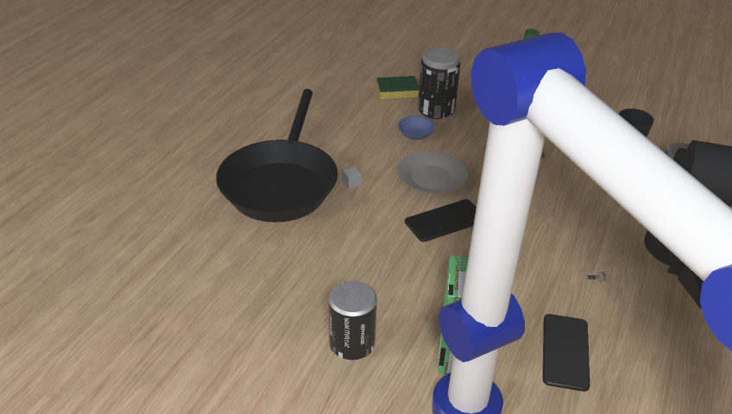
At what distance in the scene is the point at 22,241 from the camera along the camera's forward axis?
4.548 feet

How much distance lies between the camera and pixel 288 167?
1.574 meters

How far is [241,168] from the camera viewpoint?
1.551 metres

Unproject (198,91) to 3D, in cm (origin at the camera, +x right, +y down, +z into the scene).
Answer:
(-40.5, -27.8, 181.2)

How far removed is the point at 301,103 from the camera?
165.5cm

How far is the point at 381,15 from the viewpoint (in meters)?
2.162

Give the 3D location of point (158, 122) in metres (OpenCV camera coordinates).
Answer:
(-0.471, -0.191, 1.703)

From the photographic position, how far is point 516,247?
34.61 inches

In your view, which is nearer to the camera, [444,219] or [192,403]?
[192,403]

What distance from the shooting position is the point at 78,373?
1.156 metres

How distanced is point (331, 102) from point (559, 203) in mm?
600

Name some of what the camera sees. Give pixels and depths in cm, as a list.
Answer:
- can (352, 320): 112.3 cm
- sponge (397, 87): 179.8 cm

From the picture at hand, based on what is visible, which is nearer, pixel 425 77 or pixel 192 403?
pixel 192 403

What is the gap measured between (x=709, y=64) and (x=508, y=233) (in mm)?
1406

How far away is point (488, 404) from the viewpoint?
1.086m

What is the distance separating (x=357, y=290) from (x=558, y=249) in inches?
17.61

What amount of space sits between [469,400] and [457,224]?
450 mm
